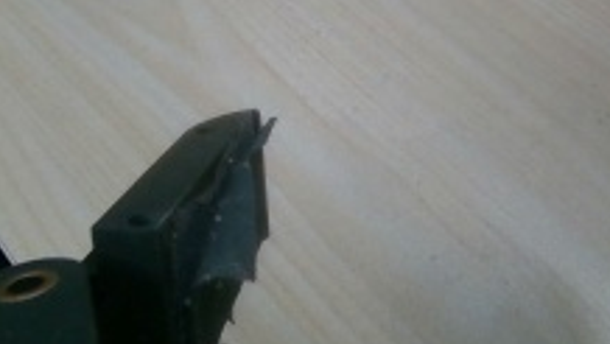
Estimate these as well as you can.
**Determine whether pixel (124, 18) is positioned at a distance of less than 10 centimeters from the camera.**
no

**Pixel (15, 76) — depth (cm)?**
approx. 17.4 centimeters

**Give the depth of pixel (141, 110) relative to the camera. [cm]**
approx. 16.5 centimeters

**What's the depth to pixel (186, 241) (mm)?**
approx. 71 millimeters

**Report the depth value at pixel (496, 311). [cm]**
approx. 13.1 centimeters

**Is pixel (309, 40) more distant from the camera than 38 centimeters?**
no

